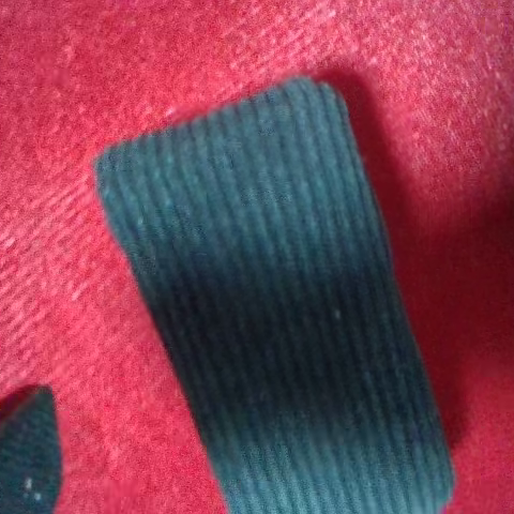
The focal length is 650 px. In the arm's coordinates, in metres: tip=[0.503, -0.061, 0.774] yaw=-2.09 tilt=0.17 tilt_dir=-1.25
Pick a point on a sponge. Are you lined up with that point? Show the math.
Sponge: at (275, 301)
Where the gripper would land: (286, 376)
Error right in the picture ≈ -0.002 m
Error up in the picture ≈ 0.017 m
Picture right, in the arm's axes = (cos(yaw), sin(yaw)) = (cos(-2.09), sin(-2.09)) = (-0.496, -0.868)
Picture up, in the arm's axes = (-sin(yaw), cos(yaw)) = (0.868, -0.496)
Move = error right × picture right + error up × picture up = -0.002 × (-0.496, -0.868) + 0.017 × (0.868, -0.496) = (0.016, -0.007) m
Target = tip + move = (0.503, -0.061) + (0.016, -0.007) = (0.519, -0.068) m
Distance to move = √(0.016² + (-0.007)²) = 0.017 m
Lined up (within 0.02 m)? 0.017 < 0.02, so yes
